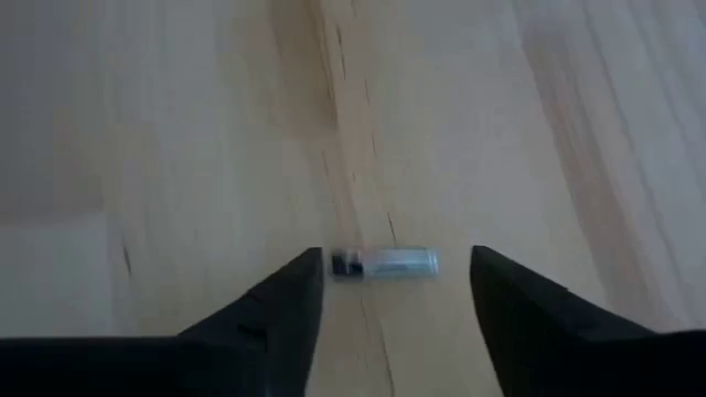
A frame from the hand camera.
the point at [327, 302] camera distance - 138 millimetres.
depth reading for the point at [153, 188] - 132 millimetres.
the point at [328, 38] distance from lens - 162 millimetres.
